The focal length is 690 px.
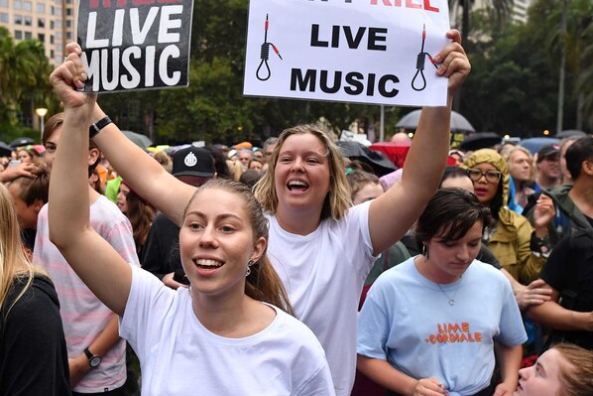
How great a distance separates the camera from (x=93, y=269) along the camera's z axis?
213 centimetres

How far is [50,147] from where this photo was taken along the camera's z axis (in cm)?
396

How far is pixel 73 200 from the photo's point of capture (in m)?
2.18

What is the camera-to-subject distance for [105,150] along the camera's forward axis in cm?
272

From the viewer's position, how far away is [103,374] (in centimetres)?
356

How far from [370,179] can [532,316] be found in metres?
1.45

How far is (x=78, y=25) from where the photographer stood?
8.68 feet

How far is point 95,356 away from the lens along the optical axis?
137 inches

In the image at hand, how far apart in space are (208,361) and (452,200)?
4.91 feet

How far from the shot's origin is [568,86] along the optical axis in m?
46.6

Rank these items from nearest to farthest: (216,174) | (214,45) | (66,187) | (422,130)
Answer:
1. (66,187)
2. (422,130)
3. (216,174)
4. (214,45)

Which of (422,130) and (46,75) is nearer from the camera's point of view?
(422,130)

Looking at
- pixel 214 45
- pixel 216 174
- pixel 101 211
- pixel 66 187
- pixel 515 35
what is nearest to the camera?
pixel 66 187

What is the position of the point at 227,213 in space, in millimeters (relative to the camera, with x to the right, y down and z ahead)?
(-209, 48, 2074)

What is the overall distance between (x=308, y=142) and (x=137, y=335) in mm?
1076

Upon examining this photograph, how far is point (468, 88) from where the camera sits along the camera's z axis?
50.1 meters

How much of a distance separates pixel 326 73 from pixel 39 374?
158 cm

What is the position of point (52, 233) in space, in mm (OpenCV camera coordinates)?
(-778, 114, 2163)

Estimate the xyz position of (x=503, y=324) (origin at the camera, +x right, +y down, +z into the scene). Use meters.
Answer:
(0.94, 0.57, 3.20)

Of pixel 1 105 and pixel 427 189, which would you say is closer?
pixel 427 189

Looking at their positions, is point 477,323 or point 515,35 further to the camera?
point 515,35

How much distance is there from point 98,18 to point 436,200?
165cm

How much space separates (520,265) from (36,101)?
39.6 metres
